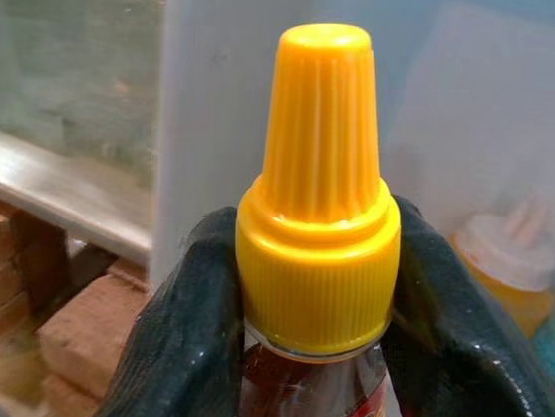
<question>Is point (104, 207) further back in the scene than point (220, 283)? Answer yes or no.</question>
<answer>yes</answer>
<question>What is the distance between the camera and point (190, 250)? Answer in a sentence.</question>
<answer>The estimated depth of point (190, 250) from the camera is 0.073 metres.</answer>
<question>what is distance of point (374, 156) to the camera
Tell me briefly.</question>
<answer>The distance between the lens and point (374, 156) is 0.061 metres.</answer>
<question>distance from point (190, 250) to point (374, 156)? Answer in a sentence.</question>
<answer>Taking depth into account, point (190, 250) and point (374, 156) are 0.036 metres apart.</answer>
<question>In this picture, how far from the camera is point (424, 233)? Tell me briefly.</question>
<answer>Point (424, 233) has a depth from the camera of 0.071 metres.</answer>
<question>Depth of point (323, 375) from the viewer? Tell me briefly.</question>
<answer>The photo places point (323, 375) at a depth of 0.069 metres.</answer>
